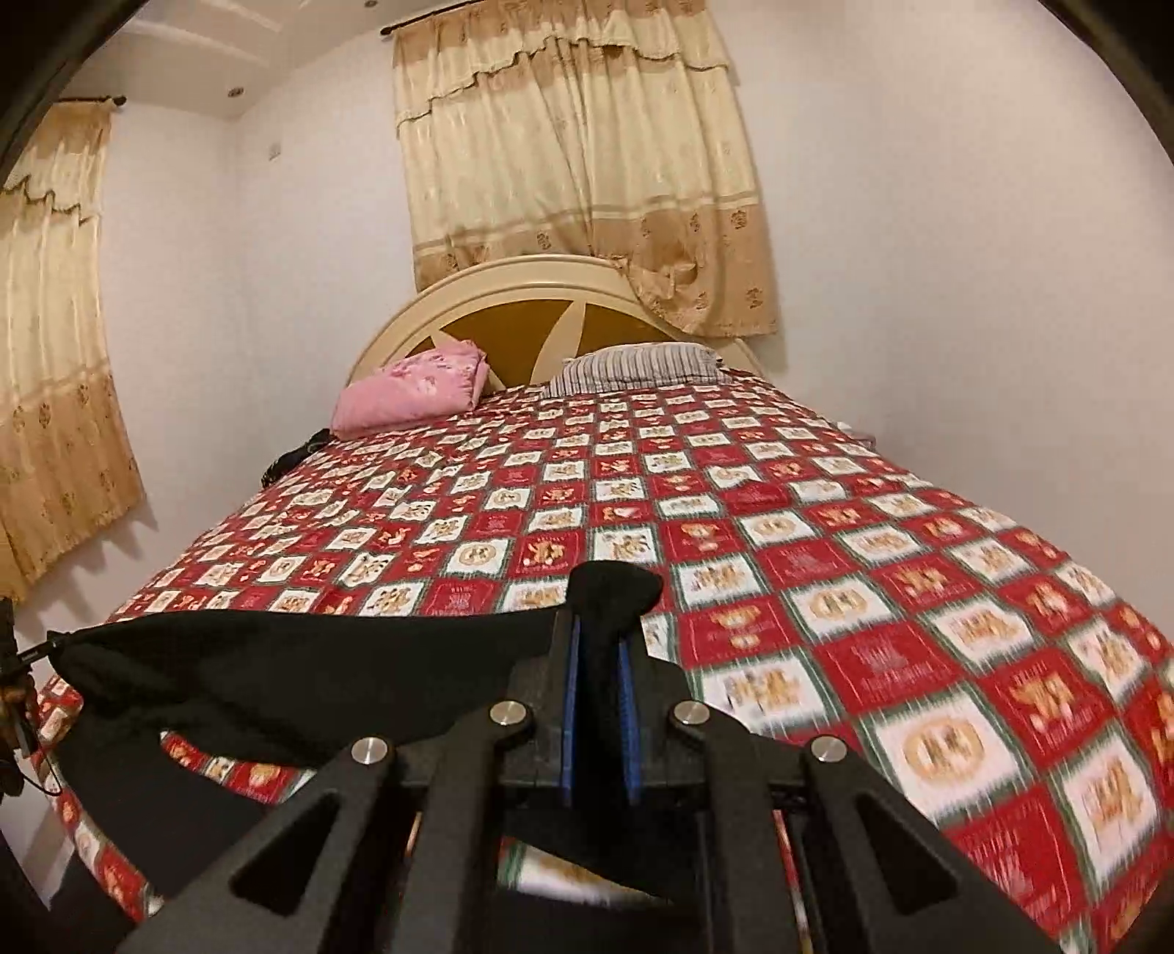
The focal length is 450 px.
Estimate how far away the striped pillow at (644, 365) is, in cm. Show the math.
Actual size ≈ 55.4 cm
Edges: (558, 373), (719, 359)
Apparent size = √((719 − 558)² + (373 − 359)²) = 162 px
Depth = focal length × actual size / apparent size = 450 × 55.4 / 162 = 153.9 cm
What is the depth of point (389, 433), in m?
1.46
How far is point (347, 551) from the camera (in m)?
0.64
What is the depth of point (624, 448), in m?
0.88
